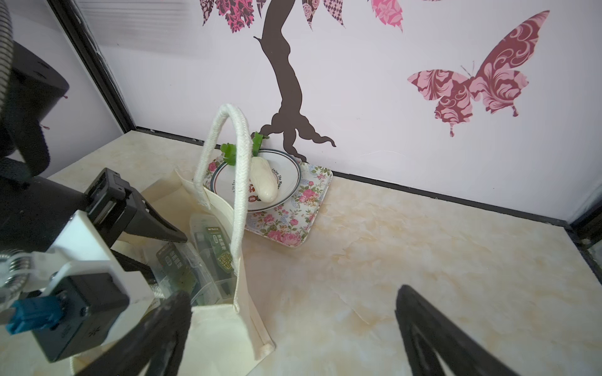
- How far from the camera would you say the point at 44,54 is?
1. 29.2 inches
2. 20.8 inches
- 2
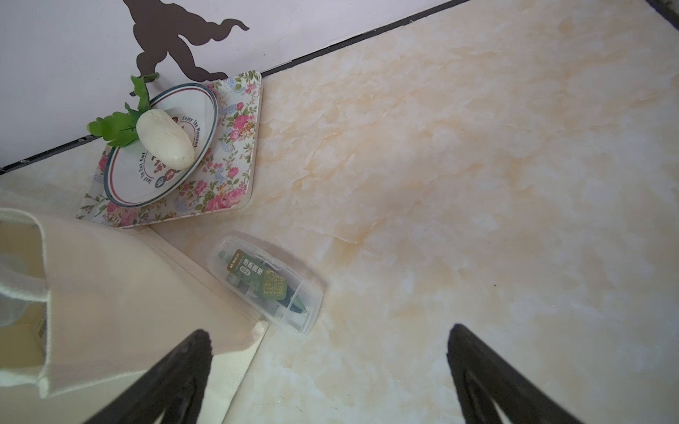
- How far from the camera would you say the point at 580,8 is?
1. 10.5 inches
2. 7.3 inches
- 1
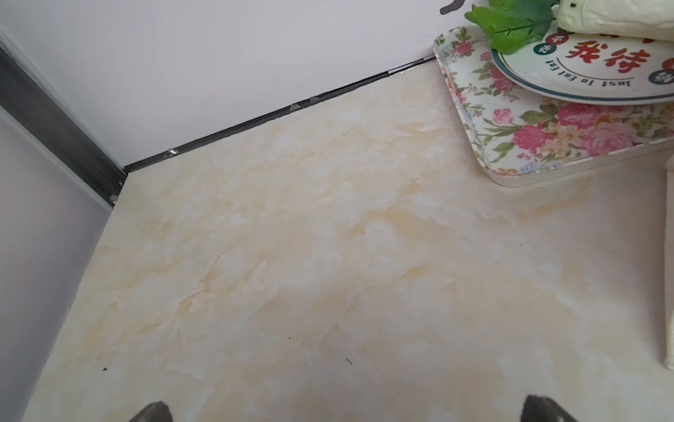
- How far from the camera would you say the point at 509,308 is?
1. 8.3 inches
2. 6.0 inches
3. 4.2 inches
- 1
